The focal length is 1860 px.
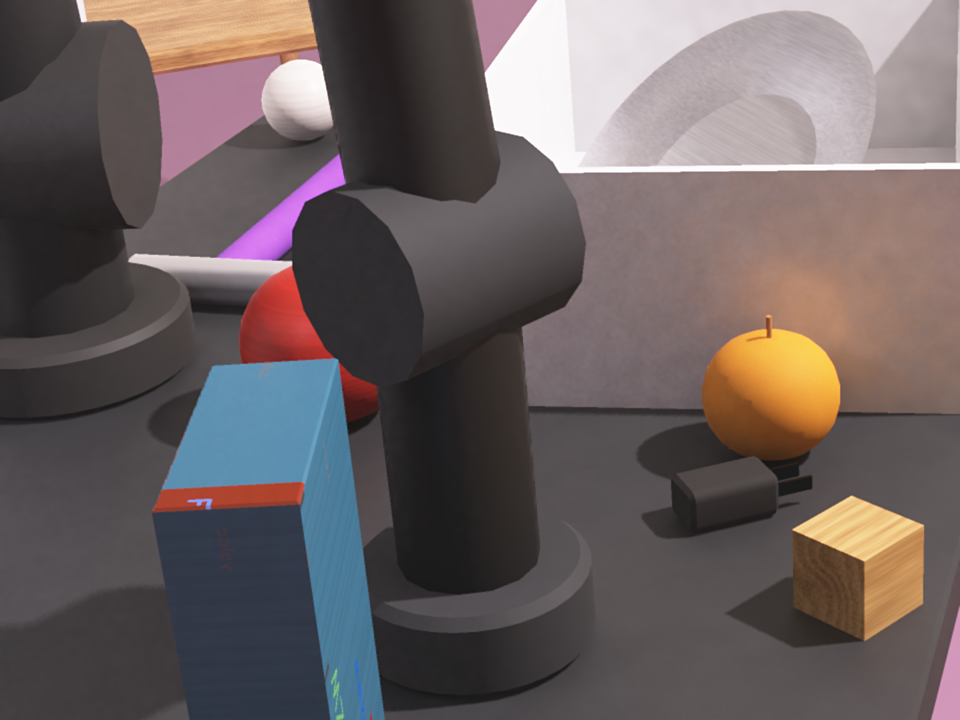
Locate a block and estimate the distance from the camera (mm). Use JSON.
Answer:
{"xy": [858, 567], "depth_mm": 689}

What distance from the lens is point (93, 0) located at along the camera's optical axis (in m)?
2.599

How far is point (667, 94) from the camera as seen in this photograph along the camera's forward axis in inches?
41.21

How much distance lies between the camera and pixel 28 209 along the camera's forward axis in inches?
35.94

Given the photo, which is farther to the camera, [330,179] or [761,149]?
[330,179]

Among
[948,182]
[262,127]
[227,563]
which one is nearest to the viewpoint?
[227,563]

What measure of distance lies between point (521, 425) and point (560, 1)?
0.570 m

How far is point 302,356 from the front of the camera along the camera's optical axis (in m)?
0.861

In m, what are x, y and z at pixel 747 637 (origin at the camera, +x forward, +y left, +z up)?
(0.709, -0.102, -0.106)

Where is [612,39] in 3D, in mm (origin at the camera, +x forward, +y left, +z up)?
(1205, -86, 208)

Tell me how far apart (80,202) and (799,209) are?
346mm

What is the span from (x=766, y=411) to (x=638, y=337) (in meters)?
0.096

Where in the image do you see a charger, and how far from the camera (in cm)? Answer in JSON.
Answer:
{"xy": [733, 492], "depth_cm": 77.7}

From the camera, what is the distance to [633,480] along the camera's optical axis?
829 mm

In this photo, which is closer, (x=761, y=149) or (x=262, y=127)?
(x=761, y=149)

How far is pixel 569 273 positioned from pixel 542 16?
1.647 feet

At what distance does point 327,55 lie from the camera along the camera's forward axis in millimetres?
624

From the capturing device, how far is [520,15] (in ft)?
13.657

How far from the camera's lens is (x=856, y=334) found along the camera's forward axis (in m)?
0.854
